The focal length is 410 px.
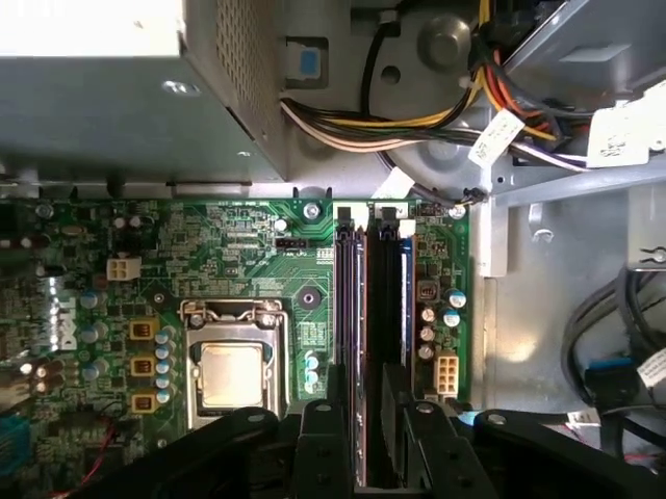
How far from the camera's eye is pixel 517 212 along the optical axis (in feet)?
0.725

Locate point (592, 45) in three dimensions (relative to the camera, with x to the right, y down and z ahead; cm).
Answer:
(8.9, -7.2, 14.0)

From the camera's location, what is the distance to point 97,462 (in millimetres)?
207

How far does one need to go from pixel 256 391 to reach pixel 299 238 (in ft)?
0.259

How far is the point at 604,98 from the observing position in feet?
0.627

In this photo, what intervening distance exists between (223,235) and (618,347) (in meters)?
0.221

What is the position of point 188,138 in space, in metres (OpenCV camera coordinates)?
(-0.040, -0.032, 0.114)

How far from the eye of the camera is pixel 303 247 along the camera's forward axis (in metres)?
0.199

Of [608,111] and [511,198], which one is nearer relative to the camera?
[608,111]

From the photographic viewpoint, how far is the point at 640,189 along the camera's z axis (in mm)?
163

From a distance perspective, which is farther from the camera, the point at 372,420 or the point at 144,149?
the point at 372,420

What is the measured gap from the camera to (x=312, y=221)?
0.204 meters

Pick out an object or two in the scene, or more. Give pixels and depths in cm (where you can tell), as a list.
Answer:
- green motherboard (251, 250): 20.5 cm
- pale cable tags (494, 135)

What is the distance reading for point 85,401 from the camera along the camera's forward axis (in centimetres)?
20.7

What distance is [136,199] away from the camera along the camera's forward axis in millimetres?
203

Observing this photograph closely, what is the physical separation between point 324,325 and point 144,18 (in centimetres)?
16.4

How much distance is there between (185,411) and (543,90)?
227mm

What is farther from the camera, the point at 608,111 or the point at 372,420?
the point at 372,420
